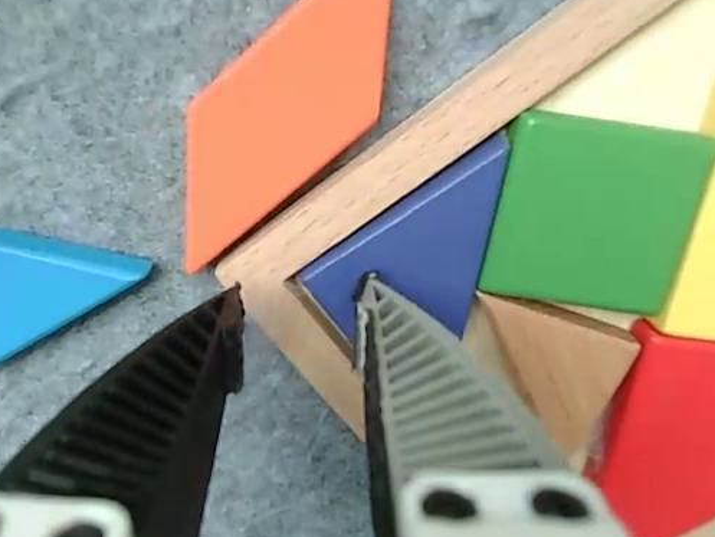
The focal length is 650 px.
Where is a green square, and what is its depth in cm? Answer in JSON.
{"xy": [596, 210], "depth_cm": 12.0}
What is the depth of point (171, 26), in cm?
12.4
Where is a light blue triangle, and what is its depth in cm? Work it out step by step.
Location: (42, 290)
Opposite edges: (12, 229), (68, 326)
Size in the image = √((68 − 12)² + (326 − 229)²) = 112 px
True size ≈ 2.3 cm
Distance = focal length × true size / size in the image = 650 × 2.3 / 112 = 13.3 cm
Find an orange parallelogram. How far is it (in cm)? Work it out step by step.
Location: (287, 98)
Opposite edges: (247, 47), (345, 151)
Size in the image = √((345 − 247)² + (151 − 47)²) = 143 px
True size ≈ 2.6 cm
Distance = focal length × true size / size in the image = 650 × 2.6 / 143 = 11.8 cm
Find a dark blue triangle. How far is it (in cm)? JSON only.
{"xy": [416, 246], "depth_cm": 12.6}
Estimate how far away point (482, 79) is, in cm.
11.6
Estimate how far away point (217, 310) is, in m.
0.12
